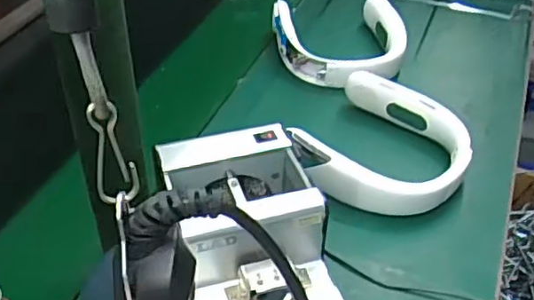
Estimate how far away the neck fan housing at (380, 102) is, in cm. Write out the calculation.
Endpoints: (286, 127), (449, 198)
Physical span ≈ 21.8 cm
Apparent span = √((449 − 286)² + (198 − 127)²) = 178 px
Focal length ≈ 610 px
Distance = focal length × physical span / apparent span = 610 × 21.8 / 178 = 74.7 cm
